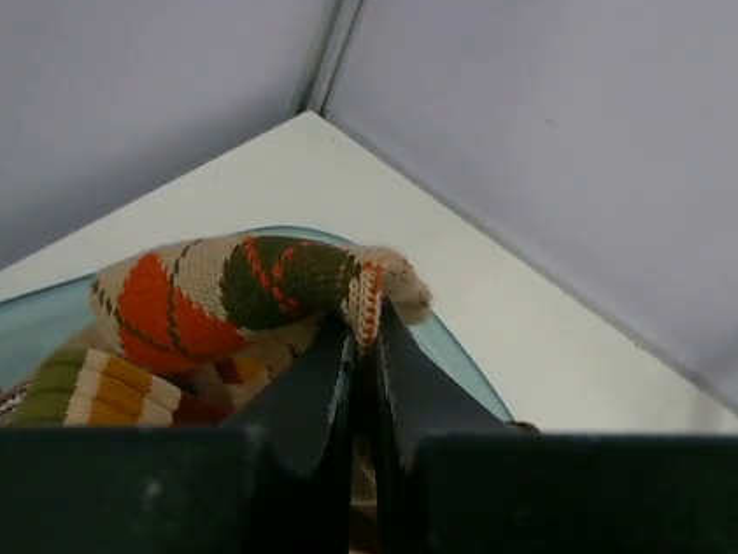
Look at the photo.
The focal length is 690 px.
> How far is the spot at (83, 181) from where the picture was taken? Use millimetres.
486 mm
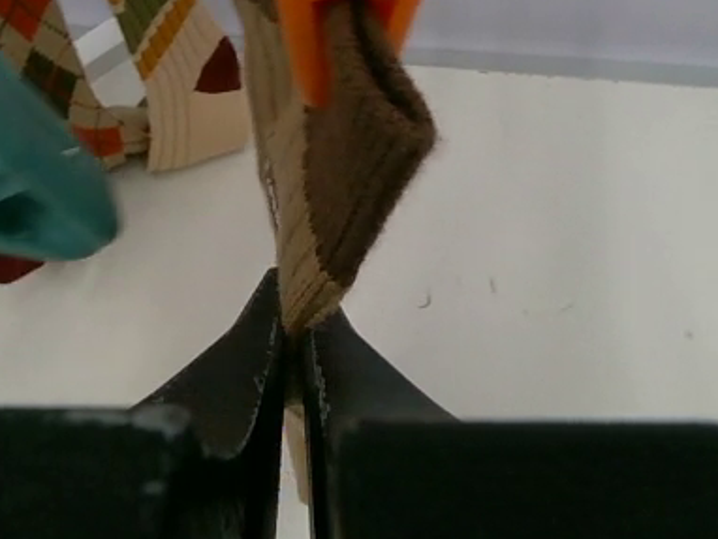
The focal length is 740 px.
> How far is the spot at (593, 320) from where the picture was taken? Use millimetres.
446 mm
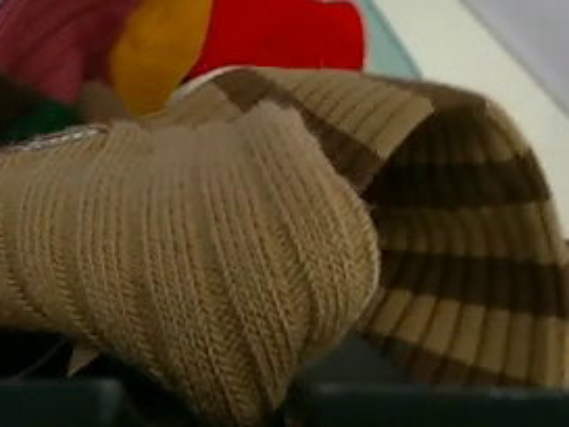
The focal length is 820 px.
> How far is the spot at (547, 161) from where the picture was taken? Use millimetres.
485 mm
